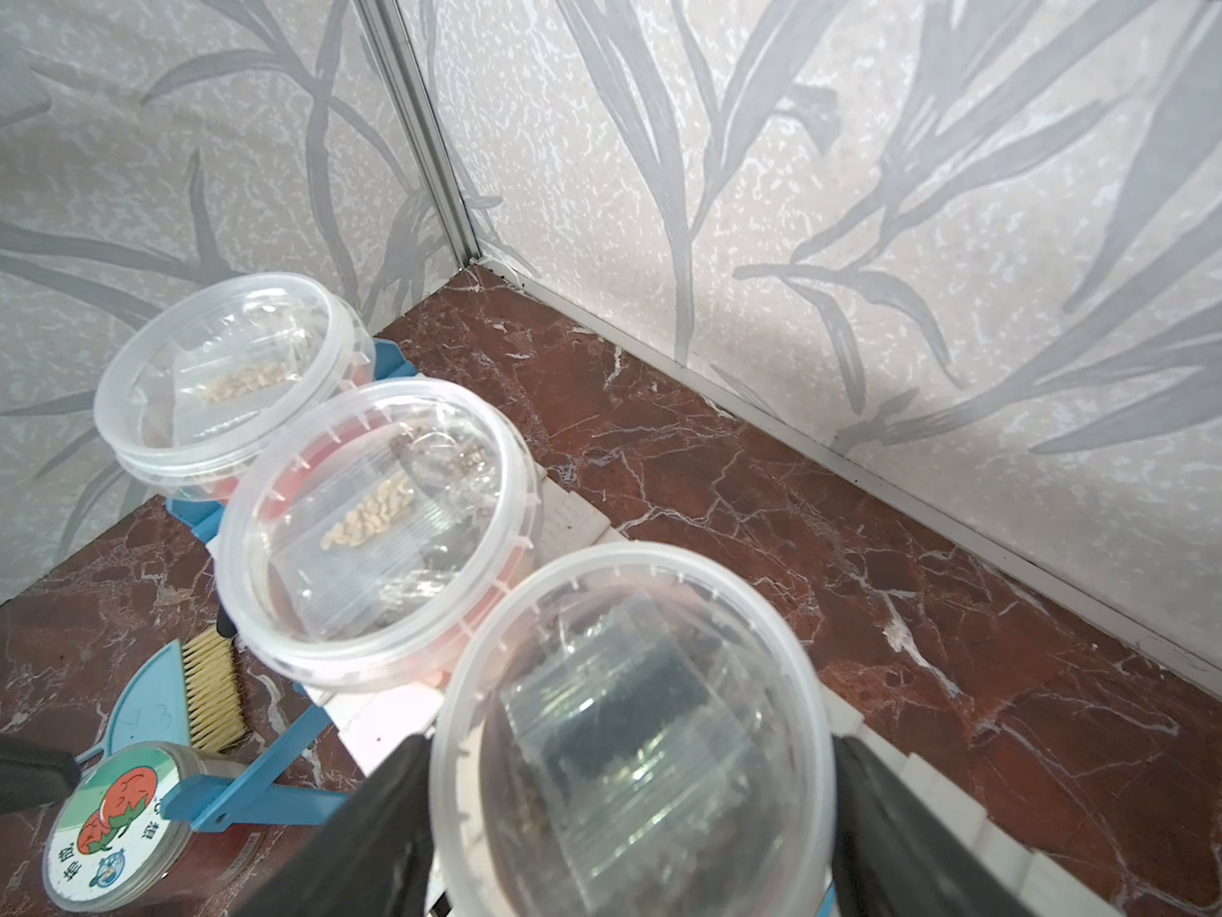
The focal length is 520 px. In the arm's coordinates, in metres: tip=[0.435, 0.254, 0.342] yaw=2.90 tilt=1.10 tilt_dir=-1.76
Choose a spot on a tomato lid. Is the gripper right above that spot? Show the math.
Tomato lid: at (112, 848)
Going straight down, the gripper lands at: (631, 756)
Error right in the picture ≈ -0.337 m
Error up in the picture ≈ -0.010 m
Picture right, in the arm's axes = (cos(yaw), sin(yaw)) = (cos(2.90), sin(2.90)) = (-0.971, 0.239)
Picture up, in the arm's axes = (-sin(yaw), cos(yaw)) = (-0.239, -0.971)
Move = error right × picture right + error up × picture up = -0.337 × (-0.971, 0.239) + (-0.010) × (-0.239, -0.971) = (0.330, -0.071) m
Target = tip + move = (0.435, 0.254) + (0.330, -0.071) = (0.765, 0.183) m
Length of the move = √(0.330² + (-0.071)²) = 0.338 m
Lined up (within 0.02 m)? 0.338 ≥ 0.02, so no
